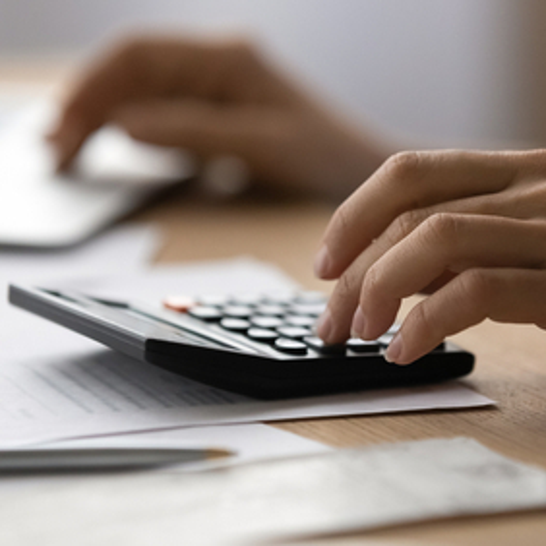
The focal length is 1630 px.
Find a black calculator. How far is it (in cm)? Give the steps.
Pixel: (242, 343)
Endpoints: (10, 301), (463, 374)
Size in the image = √((463 - 10)² + (374 - 301)²) = 459 px
Actual size ≈ 14.5 cm
Depth = focal length · actual size / size in the image = 1630 · 14.5 / 459 = 51.5 cm
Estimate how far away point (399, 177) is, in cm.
52.9
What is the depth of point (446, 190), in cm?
52.9
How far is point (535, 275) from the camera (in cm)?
49.6
